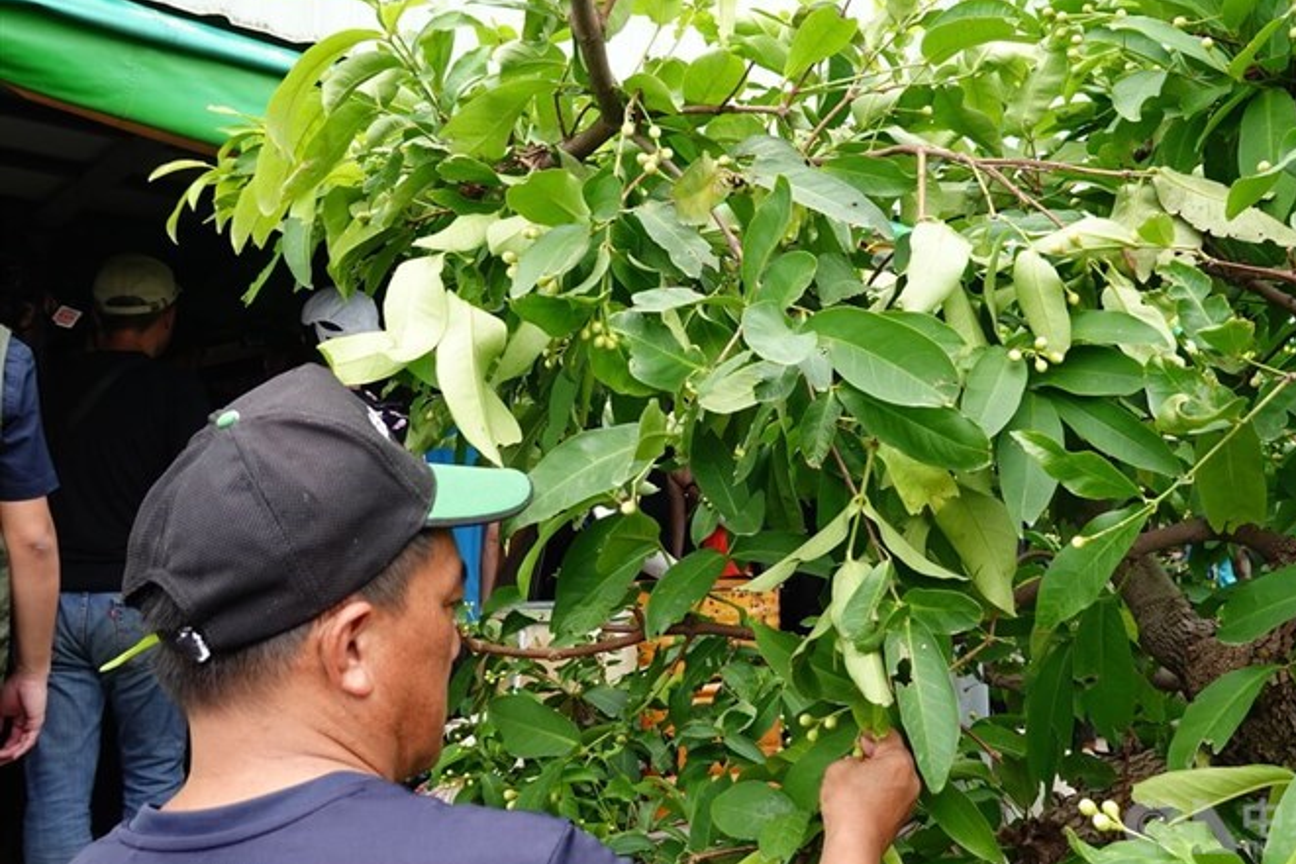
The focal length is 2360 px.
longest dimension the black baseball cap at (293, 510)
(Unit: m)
0.32 metres, roughly.
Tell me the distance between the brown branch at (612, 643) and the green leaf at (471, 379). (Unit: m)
Roughly 0.39 metres in a straight line.
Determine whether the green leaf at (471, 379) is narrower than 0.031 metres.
no
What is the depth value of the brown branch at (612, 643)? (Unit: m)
I'd say 2.20 metres.
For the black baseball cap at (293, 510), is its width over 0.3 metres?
no
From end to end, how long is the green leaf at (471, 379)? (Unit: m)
0.14 metres or so.
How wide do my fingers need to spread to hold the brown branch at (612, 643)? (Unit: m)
About 0.01 metres across.
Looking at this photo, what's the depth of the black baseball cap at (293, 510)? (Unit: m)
About 1.81 metres from the camera.
